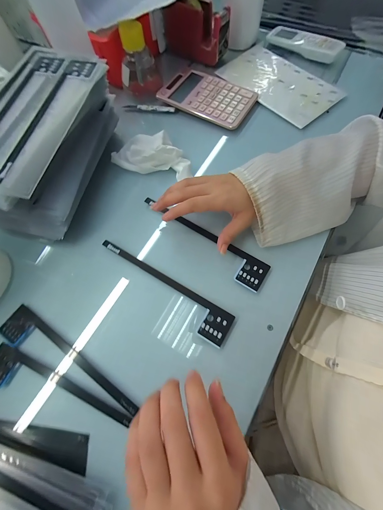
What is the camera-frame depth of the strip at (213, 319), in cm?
29.4
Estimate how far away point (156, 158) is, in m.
0.346
